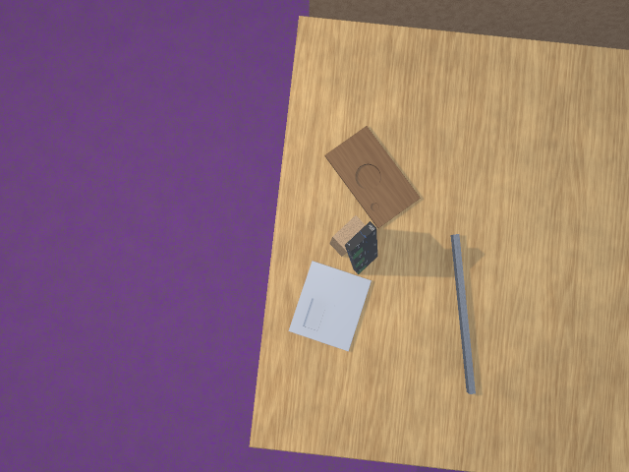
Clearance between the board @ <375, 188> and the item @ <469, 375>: 84 millimetres
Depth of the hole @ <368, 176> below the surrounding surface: 7 millimetres
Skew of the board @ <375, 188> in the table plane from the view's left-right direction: 54°
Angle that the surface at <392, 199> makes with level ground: 0°
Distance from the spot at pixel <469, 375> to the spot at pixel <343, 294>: 251 millimetres
